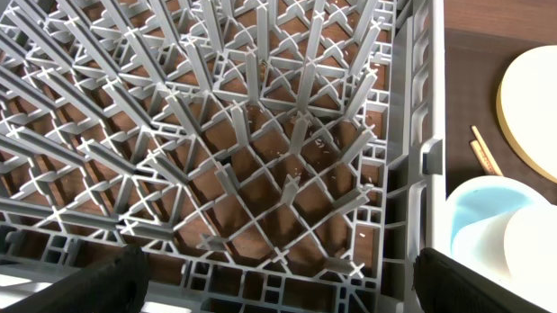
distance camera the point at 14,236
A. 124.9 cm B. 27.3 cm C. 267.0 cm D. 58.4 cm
B.
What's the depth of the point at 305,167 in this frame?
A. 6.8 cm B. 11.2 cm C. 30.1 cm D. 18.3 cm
C.
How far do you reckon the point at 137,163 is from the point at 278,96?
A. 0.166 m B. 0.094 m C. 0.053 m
A.
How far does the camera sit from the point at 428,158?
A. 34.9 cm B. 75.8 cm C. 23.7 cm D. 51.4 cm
C.
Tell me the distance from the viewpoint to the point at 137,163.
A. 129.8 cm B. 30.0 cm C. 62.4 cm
B.
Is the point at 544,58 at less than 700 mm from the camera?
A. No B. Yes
B.
